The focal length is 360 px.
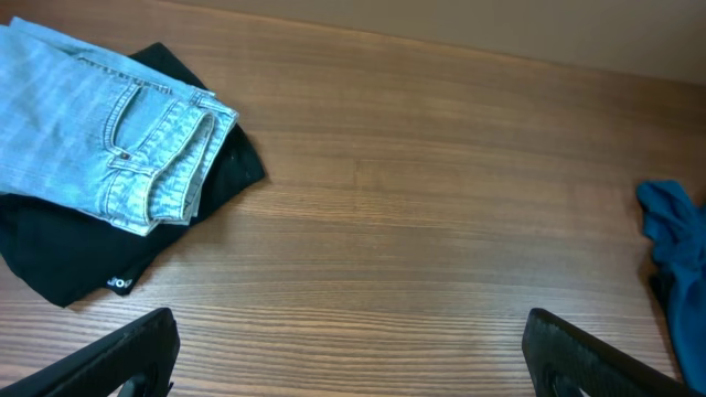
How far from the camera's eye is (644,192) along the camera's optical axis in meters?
0.614

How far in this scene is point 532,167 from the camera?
602mm

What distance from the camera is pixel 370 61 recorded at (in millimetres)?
628

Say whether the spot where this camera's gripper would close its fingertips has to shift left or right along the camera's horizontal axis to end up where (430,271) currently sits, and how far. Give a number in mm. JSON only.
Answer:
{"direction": "right", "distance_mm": 107}

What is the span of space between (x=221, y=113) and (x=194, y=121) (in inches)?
1.84

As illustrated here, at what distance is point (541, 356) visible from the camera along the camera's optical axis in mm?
87

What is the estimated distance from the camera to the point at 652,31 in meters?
0.653

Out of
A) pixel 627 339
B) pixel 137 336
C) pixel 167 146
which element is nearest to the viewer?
pixel 137 336

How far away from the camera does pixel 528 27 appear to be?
644mm

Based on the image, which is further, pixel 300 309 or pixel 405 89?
pixel 405 89

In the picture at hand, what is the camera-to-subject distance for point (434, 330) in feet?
1.523

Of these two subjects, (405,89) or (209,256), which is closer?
(209,256)

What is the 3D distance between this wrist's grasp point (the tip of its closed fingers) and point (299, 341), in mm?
366

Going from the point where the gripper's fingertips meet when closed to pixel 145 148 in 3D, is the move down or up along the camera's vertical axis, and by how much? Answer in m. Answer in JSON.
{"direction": "up", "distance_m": 0.090}

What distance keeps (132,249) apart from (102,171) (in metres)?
0.090

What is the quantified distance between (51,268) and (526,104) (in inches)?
29.11

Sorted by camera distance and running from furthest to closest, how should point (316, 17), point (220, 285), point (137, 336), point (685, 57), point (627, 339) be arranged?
point (685, 57) → point (316, 17) → point (627, 339) → point (220, 285) → point (137, 336)

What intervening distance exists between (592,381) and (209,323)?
0.424 metres

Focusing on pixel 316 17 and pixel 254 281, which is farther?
pixel 316 17

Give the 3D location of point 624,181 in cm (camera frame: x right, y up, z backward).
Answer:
(48.1, 3.2, -63.0)

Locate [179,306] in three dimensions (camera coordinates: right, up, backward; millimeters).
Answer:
(-206, -125, -419)

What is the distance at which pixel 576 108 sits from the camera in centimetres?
67.9

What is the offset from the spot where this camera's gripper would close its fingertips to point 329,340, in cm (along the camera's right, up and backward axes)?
(-2.9, -13.8, -34.0)

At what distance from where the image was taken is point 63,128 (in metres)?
0.373

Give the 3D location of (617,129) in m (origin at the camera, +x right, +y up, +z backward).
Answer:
(0.503, 0.134, -0.678)

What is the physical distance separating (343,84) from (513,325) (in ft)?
1.469

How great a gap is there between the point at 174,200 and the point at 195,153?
0.229 feet
